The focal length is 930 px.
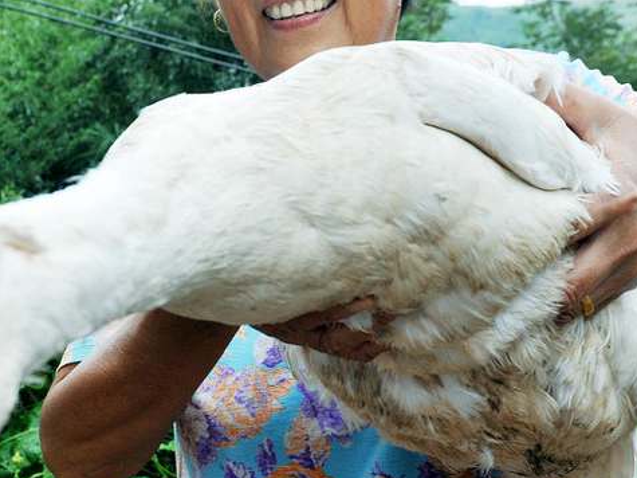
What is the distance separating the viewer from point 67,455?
4.91 feet

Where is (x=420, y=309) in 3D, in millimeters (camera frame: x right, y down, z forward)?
(118, 83, 1135)

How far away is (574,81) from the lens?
56.9 inches

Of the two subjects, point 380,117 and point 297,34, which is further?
point 297,34

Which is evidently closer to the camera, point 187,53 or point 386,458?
point 386,458

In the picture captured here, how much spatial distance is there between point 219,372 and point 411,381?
42cm

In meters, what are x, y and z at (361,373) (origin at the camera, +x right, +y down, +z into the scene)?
(0.06, 0.18, 1.30)

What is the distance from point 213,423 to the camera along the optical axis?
1.51 meters

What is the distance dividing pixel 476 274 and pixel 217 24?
1268mm

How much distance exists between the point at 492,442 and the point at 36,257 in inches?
32.0

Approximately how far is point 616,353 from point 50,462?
89 cm

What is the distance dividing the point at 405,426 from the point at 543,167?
0.41 metres

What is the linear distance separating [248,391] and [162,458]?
4.43 ft

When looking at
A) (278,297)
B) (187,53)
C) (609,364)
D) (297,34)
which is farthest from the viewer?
(187,53)

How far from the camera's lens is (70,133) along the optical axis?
684 cm

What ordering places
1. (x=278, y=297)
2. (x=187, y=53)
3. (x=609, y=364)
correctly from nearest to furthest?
1. (x=278, y=297)
2. (x=609, y=364)
3. (x=187, y=53)

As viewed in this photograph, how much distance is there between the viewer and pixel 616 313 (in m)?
1.32

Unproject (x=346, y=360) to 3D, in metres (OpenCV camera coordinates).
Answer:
(0.04, 0.17, 1.30)

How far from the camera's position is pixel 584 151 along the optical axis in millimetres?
1257

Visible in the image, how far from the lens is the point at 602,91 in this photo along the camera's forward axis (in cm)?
158

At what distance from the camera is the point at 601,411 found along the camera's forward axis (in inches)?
52.9

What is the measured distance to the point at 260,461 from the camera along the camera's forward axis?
4.87 ft
